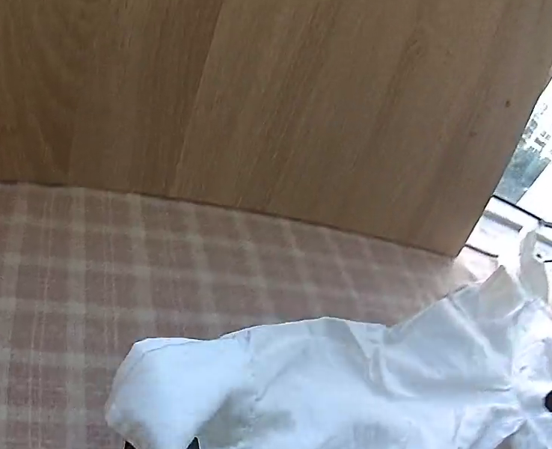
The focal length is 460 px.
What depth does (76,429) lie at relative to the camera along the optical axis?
0.710ft

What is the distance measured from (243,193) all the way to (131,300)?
0.16 metres

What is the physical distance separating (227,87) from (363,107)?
4.75 inches

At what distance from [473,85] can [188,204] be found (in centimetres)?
30.1

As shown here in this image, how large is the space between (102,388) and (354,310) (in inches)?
8.84

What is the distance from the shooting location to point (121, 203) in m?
0.36

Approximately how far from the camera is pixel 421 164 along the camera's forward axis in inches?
17.51

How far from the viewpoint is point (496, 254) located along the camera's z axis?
2.060 feet

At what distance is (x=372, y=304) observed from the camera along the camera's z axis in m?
0.41

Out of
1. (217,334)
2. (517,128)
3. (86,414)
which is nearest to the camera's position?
(86,414)

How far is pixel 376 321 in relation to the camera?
39.2 cm

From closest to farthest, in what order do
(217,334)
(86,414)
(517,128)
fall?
(86,414) < (217,334) < (517,128)

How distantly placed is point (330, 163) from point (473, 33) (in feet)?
0.64

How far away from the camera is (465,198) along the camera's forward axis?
48.5cm

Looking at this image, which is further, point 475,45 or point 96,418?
point 475,45

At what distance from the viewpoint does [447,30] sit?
373mm

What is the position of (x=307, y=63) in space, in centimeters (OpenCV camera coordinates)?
(3.1, -13.3, 36.3)

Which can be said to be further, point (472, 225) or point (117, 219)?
point (472, 225)

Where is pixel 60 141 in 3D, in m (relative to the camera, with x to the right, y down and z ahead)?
(-0.168, -0.073, 0.339)

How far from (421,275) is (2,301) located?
1.317ft

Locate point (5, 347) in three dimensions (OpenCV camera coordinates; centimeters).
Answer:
(-16.0, 7.0, 23.2)

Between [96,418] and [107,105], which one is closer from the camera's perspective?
[96,418]

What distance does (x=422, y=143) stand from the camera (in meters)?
0.43
